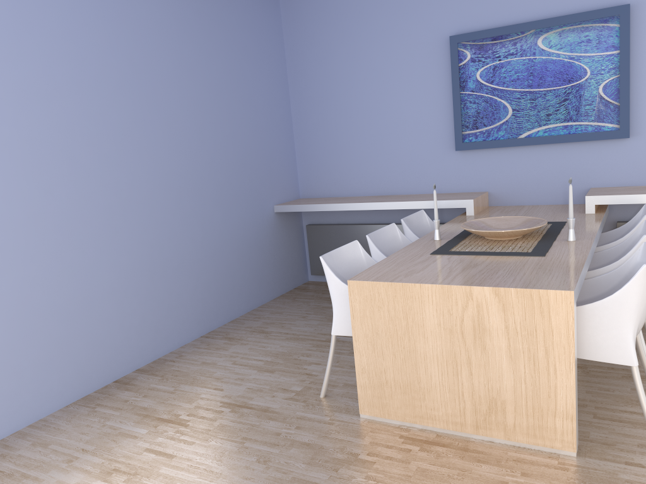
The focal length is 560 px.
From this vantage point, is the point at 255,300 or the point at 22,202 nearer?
the point at 22,202

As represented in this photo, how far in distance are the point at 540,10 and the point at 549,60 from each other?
385 mm

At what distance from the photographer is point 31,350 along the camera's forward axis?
3.11m

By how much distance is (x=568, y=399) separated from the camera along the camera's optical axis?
2294 mm

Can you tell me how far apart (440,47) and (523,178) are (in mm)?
1257

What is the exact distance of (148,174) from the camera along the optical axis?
383 centimetres

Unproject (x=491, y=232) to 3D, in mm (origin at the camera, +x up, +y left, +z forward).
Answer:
(55, -944, 3130)

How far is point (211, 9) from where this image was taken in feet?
14.3

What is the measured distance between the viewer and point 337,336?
13.1 feet

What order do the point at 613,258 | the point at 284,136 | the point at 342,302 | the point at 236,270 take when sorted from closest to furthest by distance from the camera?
the point at 342,302 < the point at 613,258 < the point at 236,270 < the point at 284,136

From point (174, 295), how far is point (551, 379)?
2.67 meters

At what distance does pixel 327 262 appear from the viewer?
308 centimetres

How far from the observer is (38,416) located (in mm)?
3148

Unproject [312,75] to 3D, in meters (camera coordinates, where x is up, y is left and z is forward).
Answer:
(1.54, 0.10, 5.17)

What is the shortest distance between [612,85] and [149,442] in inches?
149

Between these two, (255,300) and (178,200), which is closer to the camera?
(178,200)

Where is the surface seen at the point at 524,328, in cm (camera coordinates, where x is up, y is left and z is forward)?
(-36, -84, 232)

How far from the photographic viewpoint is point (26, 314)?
308 centimetres

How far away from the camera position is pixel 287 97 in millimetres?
5305

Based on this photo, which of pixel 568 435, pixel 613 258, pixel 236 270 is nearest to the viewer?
pixel 568 435

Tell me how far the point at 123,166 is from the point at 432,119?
98.9 inches

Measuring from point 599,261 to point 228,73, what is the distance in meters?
3.09

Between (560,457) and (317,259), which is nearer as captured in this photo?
(560,457)
